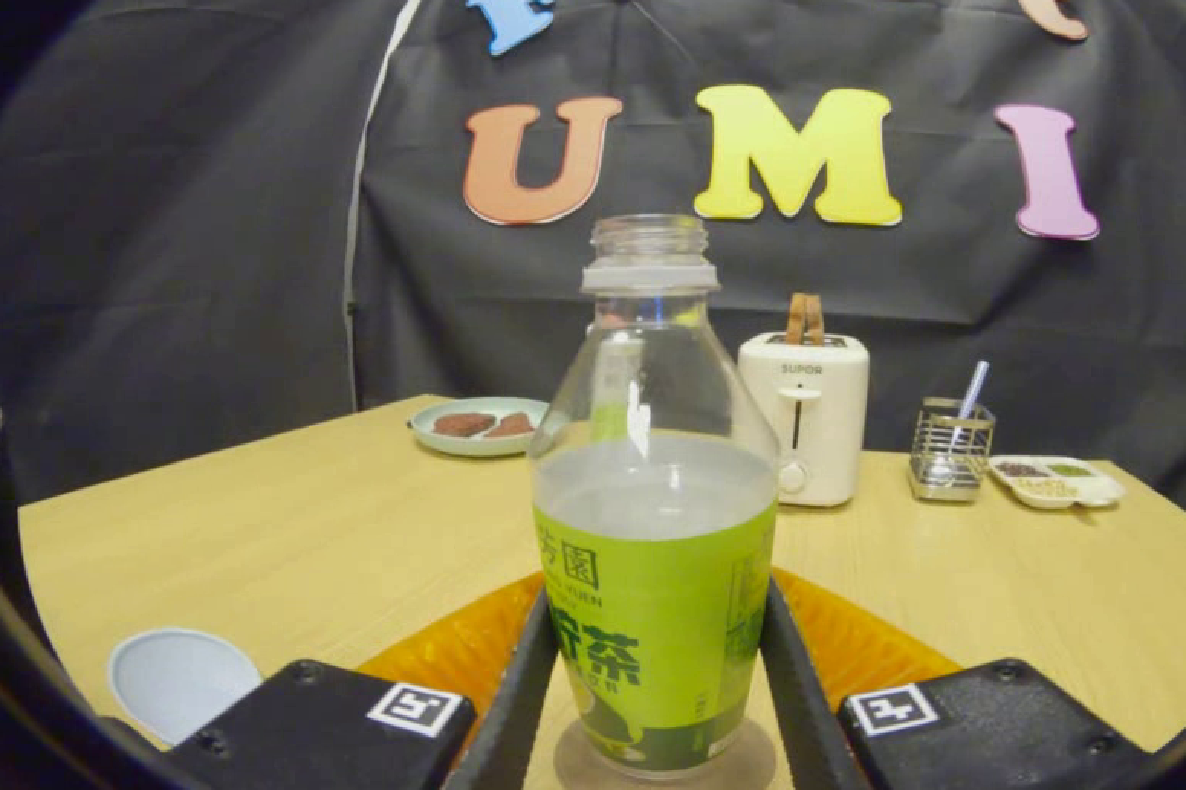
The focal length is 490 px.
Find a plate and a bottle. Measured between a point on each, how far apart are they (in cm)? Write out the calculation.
Plate: pixel (491, 405), depth ≈ 70.3 cm
Bottle: pixel (654, 451), depth ≈ 10.1 cm
Gap in the image plane ≈ 25.9 cm
Depth gap = 70.3 - 10.1 = 60.2 cm
Straight-line distance = √(gap in the image plane² + depth gap²) = √(25.9² + 60.2²) = 65.5 cm
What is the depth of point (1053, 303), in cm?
56.0
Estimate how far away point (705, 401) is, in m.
0.107
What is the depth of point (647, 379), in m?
0.107
